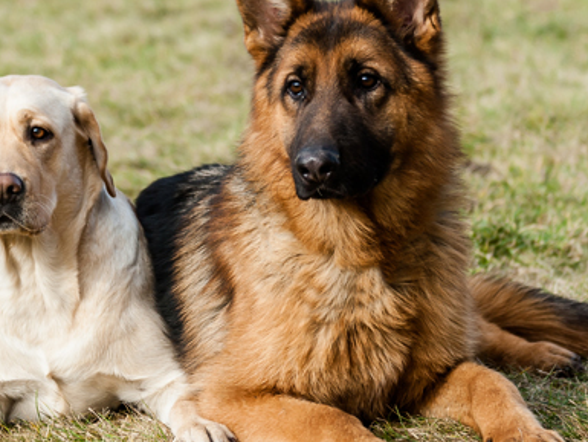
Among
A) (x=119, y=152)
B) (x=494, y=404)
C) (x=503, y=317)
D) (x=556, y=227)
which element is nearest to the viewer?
(x=494, y=404)

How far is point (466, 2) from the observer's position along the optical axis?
42.9ft

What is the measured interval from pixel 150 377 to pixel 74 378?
0.36 m

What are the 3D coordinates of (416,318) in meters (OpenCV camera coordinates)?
(0.53, 0.43, 3.91)

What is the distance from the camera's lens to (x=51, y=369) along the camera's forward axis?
3.88 m

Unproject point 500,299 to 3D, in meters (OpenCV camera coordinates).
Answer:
(1.15, 0.44, 5.02)

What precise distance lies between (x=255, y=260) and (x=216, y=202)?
0.60 metres

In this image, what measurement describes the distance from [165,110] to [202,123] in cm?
62

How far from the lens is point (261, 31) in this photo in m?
4.16

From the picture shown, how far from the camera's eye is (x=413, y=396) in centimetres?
405

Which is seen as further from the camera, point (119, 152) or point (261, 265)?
point (119, 152)

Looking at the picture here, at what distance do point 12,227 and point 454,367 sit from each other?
6.77 ft

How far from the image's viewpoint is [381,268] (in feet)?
12.7

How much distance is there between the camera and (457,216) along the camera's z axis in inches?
166

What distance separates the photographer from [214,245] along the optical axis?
435cm

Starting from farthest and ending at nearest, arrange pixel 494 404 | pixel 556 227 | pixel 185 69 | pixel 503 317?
pixel 185 69 > pixel 556 227 > pixel 503 317 > pixel 494 404

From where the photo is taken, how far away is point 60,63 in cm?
1124

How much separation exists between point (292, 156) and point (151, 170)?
4.59 meters

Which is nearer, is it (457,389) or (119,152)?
(457,389)

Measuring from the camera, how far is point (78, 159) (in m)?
4.04

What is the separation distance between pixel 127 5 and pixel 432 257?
10581mm

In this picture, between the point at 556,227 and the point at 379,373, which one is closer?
the point at 379,373

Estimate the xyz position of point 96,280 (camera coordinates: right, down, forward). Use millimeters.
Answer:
(-926, 281, 4061)
